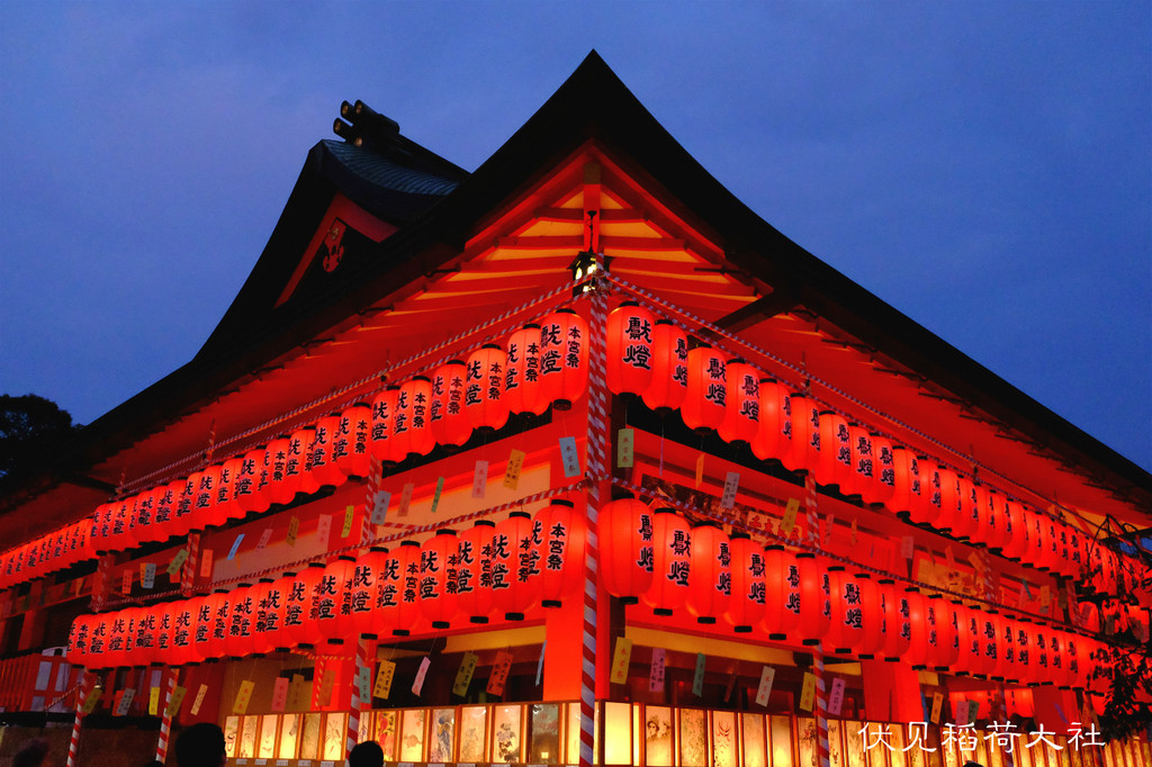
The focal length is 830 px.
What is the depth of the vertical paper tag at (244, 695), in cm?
921.9
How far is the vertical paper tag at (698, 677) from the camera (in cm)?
677.3
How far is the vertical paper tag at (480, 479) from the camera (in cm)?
736.7
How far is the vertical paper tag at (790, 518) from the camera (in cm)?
803.1
